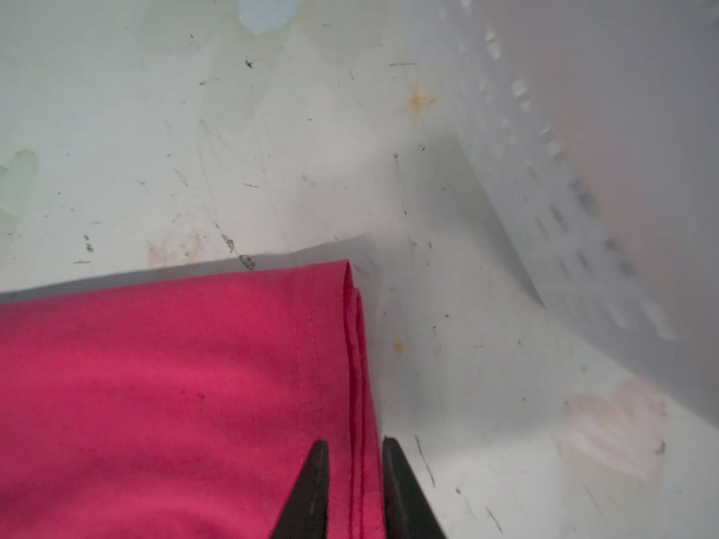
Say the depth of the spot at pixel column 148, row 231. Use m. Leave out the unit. 0.142
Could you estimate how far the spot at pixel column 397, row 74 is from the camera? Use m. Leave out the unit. 0.145
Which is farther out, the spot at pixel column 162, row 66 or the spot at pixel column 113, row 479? spot at pixel column 162, row 66
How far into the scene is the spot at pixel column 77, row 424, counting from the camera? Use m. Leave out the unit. 0.123
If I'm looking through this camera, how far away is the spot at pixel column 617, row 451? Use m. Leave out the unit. 0.115
